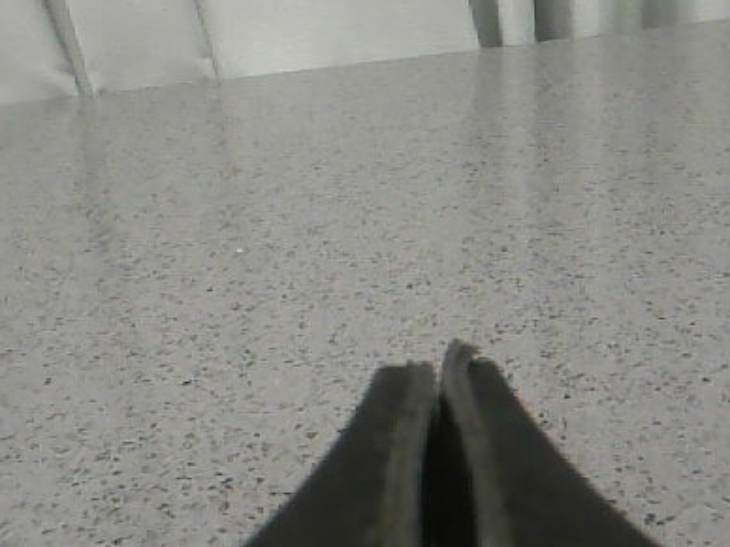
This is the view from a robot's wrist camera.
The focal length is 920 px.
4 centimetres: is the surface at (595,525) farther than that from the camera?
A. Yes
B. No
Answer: A
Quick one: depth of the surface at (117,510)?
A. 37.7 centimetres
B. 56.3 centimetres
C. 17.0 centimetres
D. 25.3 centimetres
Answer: D
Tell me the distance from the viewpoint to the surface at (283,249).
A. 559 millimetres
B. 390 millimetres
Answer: B
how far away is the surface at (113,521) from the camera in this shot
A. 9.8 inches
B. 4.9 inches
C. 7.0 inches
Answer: A
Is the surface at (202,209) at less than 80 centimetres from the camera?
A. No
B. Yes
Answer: B
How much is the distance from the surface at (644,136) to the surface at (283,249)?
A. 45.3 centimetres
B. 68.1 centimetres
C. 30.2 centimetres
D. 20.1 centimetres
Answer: D
